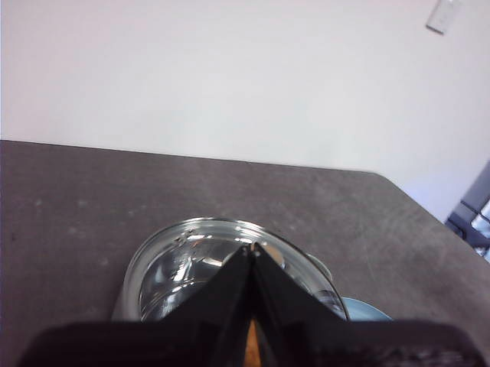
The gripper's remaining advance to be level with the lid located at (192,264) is 22.7 cm.
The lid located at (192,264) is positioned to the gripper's left.
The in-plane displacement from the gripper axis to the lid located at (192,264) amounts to 6.7 cm left and 15.5 cm down.
